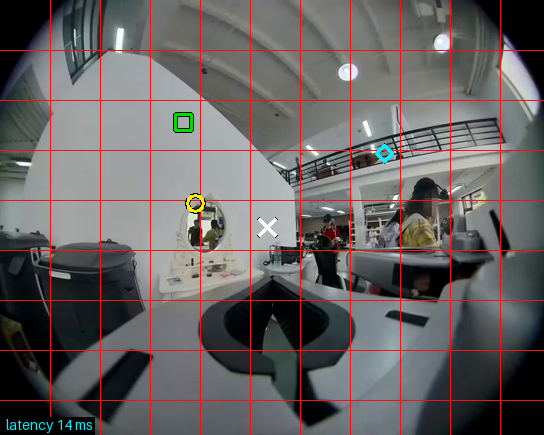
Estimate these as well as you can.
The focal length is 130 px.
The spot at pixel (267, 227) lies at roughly 2.0 m from the camera.
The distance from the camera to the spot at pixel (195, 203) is 1.3 m.
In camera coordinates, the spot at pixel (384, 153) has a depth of 3.1 m.
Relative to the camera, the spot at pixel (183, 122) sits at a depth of 1.1 m.
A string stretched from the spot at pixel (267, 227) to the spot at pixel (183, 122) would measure 1.8 m.
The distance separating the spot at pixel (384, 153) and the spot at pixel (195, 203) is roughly 5.3 m.
